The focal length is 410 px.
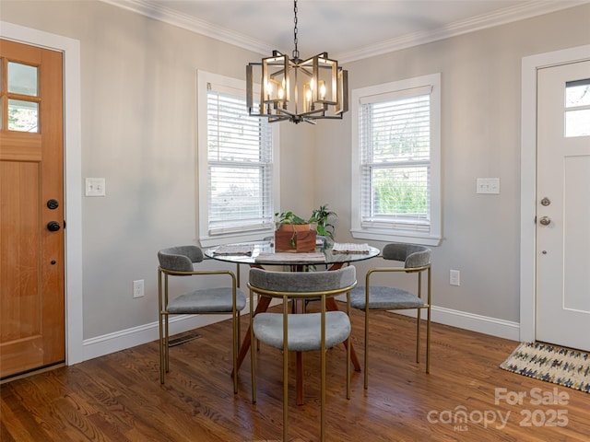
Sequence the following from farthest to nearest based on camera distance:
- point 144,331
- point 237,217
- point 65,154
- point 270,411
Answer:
point 237,217
point 144,331
point 65,154
point 270,411

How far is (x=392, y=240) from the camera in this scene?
3.84m

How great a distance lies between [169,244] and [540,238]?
282 centimetres

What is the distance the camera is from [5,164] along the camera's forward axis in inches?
94.7

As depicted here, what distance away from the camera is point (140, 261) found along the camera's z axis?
10.0 ft

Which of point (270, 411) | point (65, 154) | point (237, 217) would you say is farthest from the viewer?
point (237, 217)

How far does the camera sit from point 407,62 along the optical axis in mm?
3654

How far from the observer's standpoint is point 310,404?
2182 millimetres

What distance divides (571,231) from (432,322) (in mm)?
1292

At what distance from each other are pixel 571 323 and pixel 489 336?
56 centimetres

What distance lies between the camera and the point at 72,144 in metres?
2.65

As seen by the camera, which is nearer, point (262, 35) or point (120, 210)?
point (120, 210)

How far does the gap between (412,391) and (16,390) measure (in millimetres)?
2259

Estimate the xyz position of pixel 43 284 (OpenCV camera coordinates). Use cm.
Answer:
(-158, 40, 258)

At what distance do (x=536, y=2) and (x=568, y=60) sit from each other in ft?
1.56

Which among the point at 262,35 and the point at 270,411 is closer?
the point at 270,411

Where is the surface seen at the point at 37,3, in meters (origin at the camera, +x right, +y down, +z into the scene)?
(-1.56, -1.32, 2.47)

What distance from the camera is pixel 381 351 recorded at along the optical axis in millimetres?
2908

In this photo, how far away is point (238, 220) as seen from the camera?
148 inches

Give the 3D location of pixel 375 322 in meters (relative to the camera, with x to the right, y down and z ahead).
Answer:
(0.70, 0.88, 3.55)

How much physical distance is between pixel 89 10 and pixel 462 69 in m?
2.80

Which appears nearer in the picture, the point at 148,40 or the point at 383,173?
the point at 148,40

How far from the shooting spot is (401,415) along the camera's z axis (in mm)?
2076
